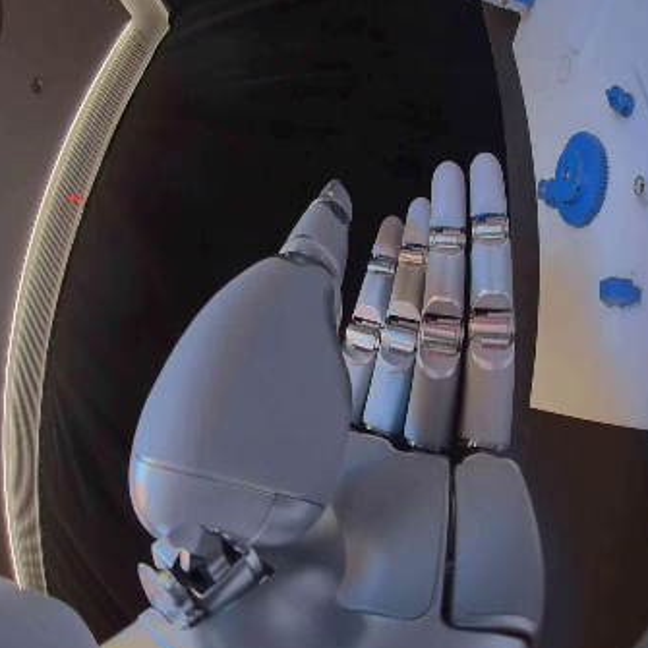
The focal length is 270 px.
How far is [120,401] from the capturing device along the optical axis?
2.198ft

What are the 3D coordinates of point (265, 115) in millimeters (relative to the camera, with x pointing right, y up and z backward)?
(-182, 526, -703)

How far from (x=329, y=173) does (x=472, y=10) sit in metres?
0.779

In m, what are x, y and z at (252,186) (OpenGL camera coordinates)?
(-0.203, 0.308, -0.677)

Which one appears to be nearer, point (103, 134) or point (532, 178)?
point (532, 178)

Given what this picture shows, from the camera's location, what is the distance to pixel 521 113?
23.0cm

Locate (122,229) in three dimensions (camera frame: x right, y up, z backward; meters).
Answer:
(-0.734, 0.253, -0.751)

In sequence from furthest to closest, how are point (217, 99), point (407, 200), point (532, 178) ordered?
point (217, 99) > point (407, 200) > point (532, 178)

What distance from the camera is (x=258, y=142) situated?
695 millimetres

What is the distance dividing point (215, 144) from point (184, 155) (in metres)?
0.129

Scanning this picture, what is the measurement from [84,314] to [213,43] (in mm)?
1088

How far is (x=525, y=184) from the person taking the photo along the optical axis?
235 millimetres

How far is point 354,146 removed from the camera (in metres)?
0.629

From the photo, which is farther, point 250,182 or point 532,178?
point 250,182

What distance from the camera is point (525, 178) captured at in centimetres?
23.4

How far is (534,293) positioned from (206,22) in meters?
1.597

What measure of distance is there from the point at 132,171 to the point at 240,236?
62.2 centimetres

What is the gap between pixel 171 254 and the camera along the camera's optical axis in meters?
0.698

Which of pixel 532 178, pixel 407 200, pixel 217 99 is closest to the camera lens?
pixel 532 178

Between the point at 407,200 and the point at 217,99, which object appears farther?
the point at 217,99

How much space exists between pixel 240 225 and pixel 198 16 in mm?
1231

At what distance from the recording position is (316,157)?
650 millimetres

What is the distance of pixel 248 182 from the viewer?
0.681 meters
